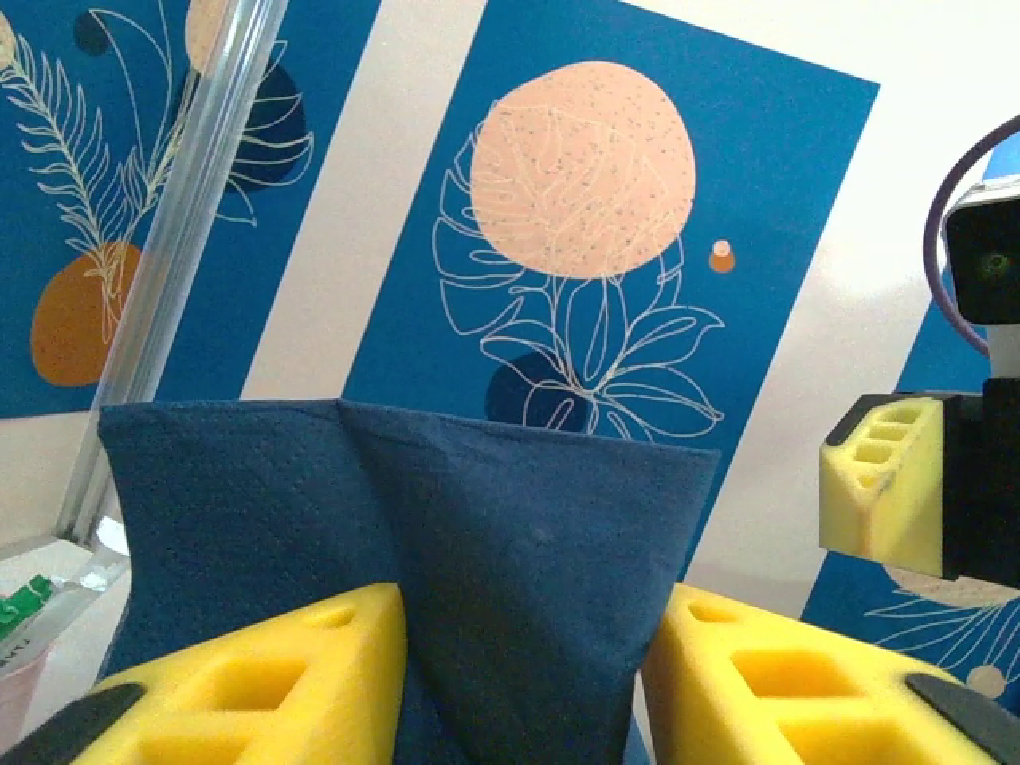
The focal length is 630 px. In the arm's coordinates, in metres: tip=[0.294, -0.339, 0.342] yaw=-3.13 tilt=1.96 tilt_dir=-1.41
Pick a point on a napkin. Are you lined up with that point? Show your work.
Napkin: at (525, 541)
Where the gripper would land if lowered straight down: (480, 730)
Offset right in the picture ≈ -0.004 m
Offset up in the picture ≈ -0.011 m (as if seen from straight overhead; perspective puts the point's pixel above the landing spot)
Picture right, in the arm's axes = (cos(yaw), sin(yaw)) = (cos(-3.13), sin(-3.13)) = (-1.000, -0.012)
Picture up, in the arm's axes = (-sin(yaw), cos(yaw)) = (0.012, -1.000)
Move = offset right × picture right + offset up × picture up = -0.004 × (-1.000, -0.012) + (-0.011) × (0.012, -1.000) = (0.004, 0.011) m
Goal = tip + move = (0.294, -0.339) + (0.004, 0.011) = (0.298, -0.328) m
Length of the move = √(0.004² + 0.011²) = 0.012 m
Lined up (within 0.02 m)? 0.012 < 0.02, so yes
